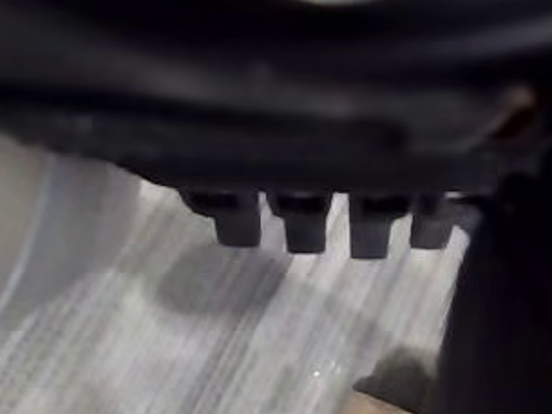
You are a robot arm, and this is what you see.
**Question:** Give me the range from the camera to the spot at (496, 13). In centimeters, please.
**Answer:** The estimated depth of the spot at (496, 13) from the camera is 5.2 centimeters.

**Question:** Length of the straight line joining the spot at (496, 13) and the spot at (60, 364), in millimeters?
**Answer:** The vector from the spot at (496, 13) to the spot at (60, 364) has a length of 650 millimeters.

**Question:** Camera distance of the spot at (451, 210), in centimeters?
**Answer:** In camera coordinates, the spot at (451, 210) has a depth of 10.9 centimeters.

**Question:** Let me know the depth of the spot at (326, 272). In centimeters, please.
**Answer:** The distance between the lens and the spot at (326, 272) is 76.3 centimeters.

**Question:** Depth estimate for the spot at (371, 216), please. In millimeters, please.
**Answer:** The spot at (371, 216) appears at a camera distance of 124 millimeters.

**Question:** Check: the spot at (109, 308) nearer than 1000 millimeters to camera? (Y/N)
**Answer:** Y

